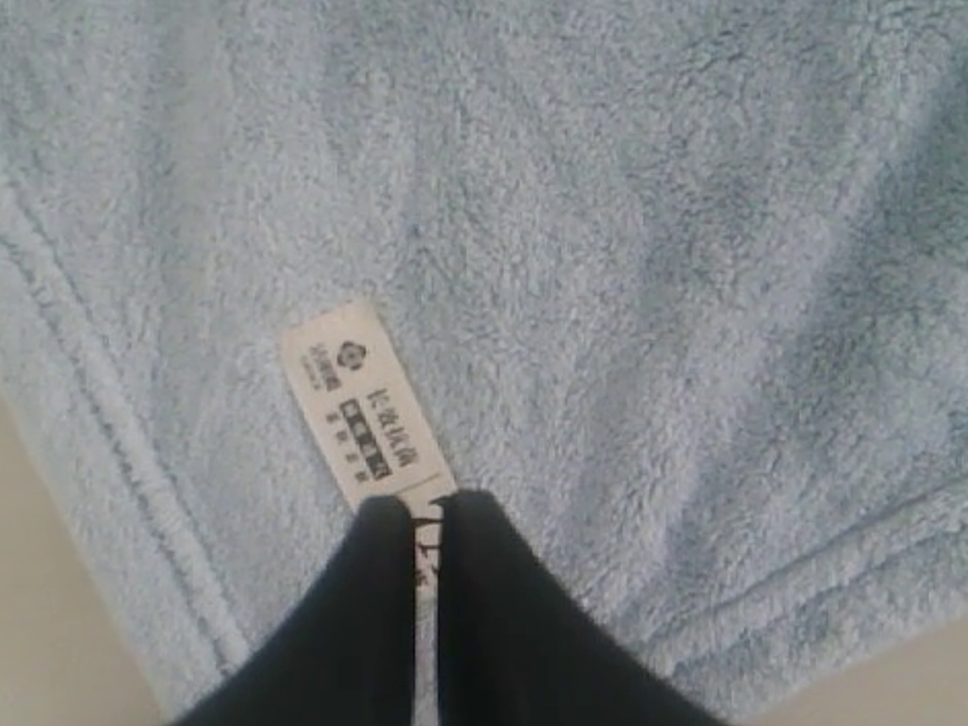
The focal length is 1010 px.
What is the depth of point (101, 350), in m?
0.192
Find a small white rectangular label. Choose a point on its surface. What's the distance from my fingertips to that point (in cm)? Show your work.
Where the fingertips would meet: at (437, 617), depth ~ 12.0 cm
Small white rectangular label: at (350, 393), depth ~ 19.1 cm
Forward = object depth - fingertip depth = 19.1 - 12.0 = 7.1 cm
Right of the fingertips ~ -1.6 cm
Down from the fingertips ~ -2.3 cm
Straight-line distance = sqrt(forward**2 + right**2 + down**2) = sqrt(7.1**2 + (-1.6)**2 + (-2.3)**2) = 7.6 cm
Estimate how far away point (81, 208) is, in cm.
18.8
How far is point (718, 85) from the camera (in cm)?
18.4
